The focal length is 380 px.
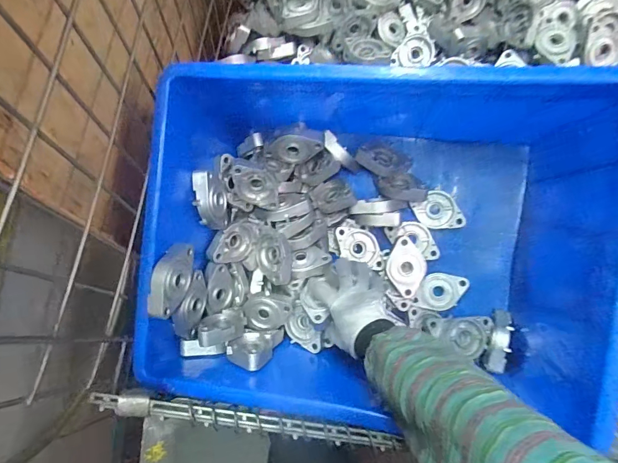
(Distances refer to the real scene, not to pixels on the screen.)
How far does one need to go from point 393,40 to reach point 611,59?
0.37 metres

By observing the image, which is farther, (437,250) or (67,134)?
(437,250)

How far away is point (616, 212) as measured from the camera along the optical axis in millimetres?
403

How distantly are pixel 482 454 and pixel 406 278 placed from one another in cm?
37.8

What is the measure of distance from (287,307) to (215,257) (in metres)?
0.13

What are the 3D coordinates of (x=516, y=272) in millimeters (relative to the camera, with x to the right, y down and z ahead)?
(339, 68, 643)

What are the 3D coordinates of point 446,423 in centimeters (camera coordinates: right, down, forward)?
(10.7, 15.0, 30.4)

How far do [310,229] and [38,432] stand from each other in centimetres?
44.8

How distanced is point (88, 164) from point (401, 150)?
0.48 m

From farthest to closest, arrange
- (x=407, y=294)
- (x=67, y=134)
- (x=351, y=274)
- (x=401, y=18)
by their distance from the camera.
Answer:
(x=401, y=18) > (x=407, y=294) > (x=351, y=274) > (x=67, y=134)

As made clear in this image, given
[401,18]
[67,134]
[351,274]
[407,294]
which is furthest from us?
[401,18]

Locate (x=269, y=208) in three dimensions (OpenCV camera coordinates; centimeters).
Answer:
(-6.4, -3.7, 61.5)

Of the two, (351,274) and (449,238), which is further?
(449,238)

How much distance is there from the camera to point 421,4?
2.521 feet

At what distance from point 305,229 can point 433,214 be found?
22.0 centimetres

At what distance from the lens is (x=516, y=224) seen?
2.121 ft

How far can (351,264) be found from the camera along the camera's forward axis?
1.925ft

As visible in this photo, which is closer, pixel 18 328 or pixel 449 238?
pixel 18 328

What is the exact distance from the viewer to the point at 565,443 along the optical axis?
0.806 ft

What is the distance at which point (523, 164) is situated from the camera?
0.65 meters

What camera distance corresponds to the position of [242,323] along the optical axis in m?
0.57

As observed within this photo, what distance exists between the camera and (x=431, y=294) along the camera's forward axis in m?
0.66

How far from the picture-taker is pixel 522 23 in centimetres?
69.4
